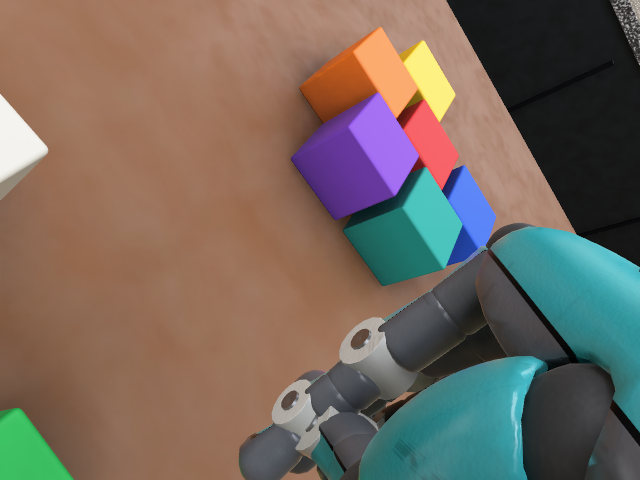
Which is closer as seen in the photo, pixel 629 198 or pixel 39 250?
pixel 39 250

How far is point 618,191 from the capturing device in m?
2.227

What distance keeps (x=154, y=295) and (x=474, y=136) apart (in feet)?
1.444

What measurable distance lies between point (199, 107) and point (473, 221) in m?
0.218

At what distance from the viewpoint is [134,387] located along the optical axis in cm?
24.0

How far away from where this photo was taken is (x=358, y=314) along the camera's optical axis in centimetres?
36.6

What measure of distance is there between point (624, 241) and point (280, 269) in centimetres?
242.8

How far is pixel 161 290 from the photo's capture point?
26.3 cm

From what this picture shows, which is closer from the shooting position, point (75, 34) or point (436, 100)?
point (75, 34)

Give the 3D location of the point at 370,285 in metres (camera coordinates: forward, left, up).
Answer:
(0.384, -0.036, -0.032)

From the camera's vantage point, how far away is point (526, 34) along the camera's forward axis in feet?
6.637

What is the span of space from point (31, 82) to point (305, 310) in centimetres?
18.8

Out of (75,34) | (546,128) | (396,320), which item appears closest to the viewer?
(396,320)

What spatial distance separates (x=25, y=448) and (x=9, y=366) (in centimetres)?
6.3

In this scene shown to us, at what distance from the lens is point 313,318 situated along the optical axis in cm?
33.4

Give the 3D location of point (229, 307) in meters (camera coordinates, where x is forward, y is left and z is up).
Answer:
(0.290, 0.049, -0.036)

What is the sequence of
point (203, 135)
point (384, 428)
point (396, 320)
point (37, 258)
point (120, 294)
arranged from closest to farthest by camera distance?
point (384, 428)
point (396, 320)
point (37, 258)
point (120, 294)
point (203, 135)

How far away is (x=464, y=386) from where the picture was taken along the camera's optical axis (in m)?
0.060

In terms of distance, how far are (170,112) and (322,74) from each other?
0.395ft

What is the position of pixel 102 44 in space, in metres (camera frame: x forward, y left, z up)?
(0.279, 0.112, 0.101)

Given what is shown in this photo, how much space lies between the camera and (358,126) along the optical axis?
33.1 cm

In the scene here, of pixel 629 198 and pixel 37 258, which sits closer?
pixel 37 258

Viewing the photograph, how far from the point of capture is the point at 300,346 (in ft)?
1.047
